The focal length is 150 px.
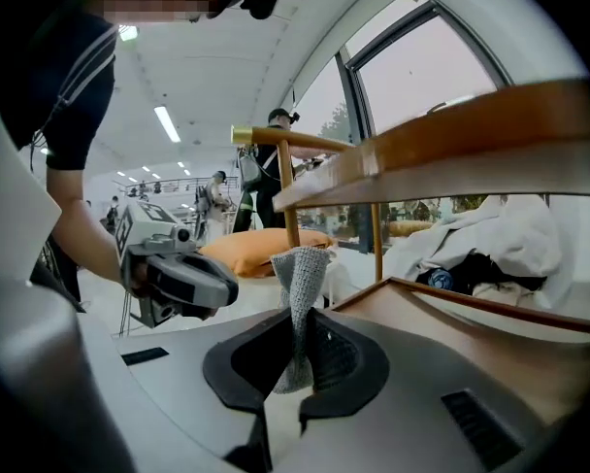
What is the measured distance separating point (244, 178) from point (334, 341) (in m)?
1.054

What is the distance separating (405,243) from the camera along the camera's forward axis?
0.472m

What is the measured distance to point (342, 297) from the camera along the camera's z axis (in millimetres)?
783

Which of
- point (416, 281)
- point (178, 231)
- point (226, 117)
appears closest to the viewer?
point (178, 231)

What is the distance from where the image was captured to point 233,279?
14.2 centimetres

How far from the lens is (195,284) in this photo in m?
0.120

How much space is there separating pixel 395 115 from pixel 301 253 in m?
1.070

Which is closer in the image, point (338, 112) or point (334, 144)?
point (334, 144)

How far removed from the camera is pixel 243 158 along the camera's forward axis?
3.041 ft

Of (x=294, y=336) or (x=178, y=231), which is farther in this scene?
(x=178, y=231)

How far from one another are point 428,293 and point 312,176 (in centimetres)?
36.0

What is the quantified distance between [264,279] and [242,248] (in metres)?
0.123

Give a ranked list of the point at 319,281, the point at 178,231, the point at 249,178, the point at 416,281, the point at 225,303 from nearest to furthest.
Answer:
the point at 319,281 → the point at 225,303 → the point at 178,231 → the point at 416,281 → the point at 249,178

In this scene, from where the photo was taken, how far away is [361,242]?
3.002ft

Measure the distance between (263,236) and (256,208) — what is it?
574 mm

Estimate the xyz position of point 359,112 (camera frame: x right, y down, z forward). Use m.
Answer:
(0.425, -0.833, 0.761)

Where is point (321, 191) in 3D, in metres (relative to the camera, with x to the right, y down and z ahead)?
(0.021, -0.036, 0.114)

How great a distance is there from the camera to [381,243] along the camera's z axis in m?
0.338

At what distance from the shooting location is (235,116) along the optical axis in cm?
227.7

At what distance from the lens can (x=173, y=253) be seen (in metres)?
0.161

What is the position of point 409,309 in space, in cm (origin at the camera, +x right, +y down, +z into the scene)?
(23.4, 15.0, 23.7)

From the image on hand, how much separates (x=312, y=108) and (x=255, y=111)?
5.297 ft

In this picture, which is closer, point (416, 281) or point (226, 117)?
point (416, 281)
